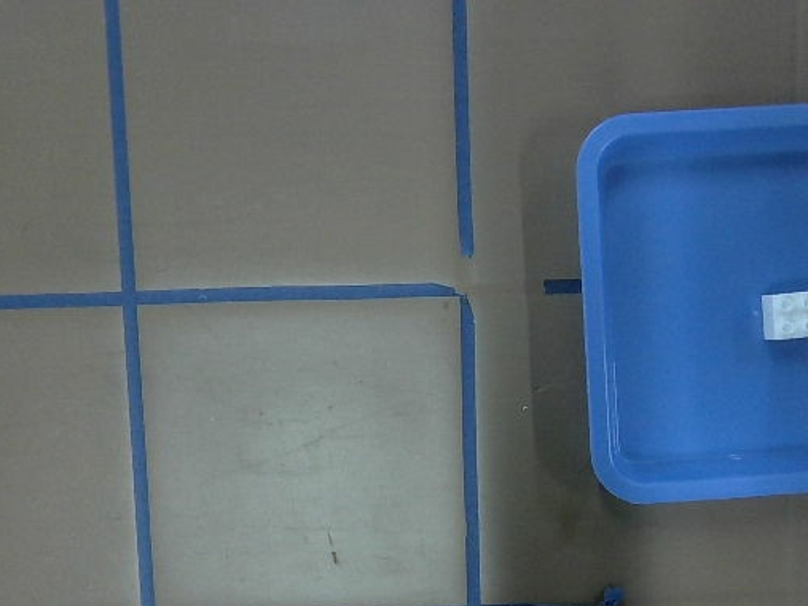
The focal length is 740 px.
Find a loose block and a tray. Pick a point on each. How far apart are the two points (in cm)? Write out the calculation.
Loose block: at (791, 314), depth ~ 51.6 cm
Tray: at (764, 431), depth ~ 54.4 cm
Offset in the image plane ~ 8.4 cm
Depth offset = 54.4 - 51.6 = 2.8 cm
Total distance = sqrt(offset in the image plane**2 + depth offset**2) = sqrt(8.4**2 + 2.8**2) = 8.9 cm
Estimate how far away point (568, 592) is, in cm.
55.2
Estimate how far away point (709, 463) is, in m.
0.54
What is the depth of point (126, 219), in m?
0.52
